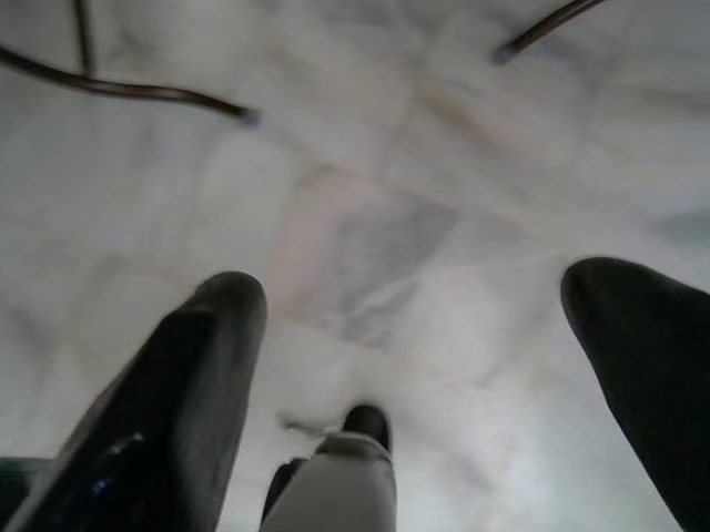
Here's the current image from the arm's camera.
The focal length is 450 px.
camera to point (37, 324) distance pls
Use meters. About 0.736 m from the camera.
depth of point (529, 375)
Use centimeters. 61.3 cm from the camera.
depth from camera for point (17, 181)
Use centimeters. I'd estimate 78.7 cm.
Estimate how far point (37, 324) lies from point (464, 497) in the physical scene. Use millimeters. Somewhere around 713 mm.
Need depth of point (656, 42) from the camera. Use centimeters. Its depth is about 82.1 cm.
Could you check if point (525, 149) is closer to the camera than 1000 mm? yes
